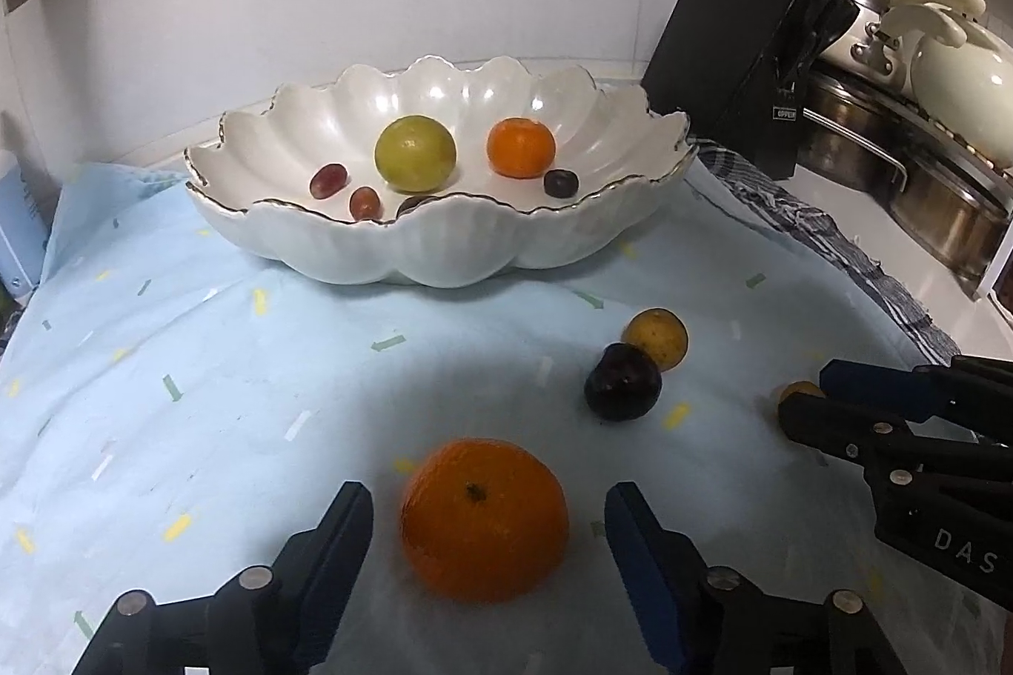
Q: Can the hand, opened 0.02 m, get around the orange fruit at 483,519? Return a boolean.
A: False
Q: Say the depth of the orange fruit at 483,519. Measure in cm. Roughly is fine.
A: 10 cm
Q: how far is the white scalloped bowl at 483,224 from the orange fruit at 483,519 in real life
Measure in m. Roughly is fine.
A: 0.09 m
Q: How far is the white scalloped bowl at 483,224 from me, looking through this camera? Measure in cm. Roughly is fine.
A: 14 cm
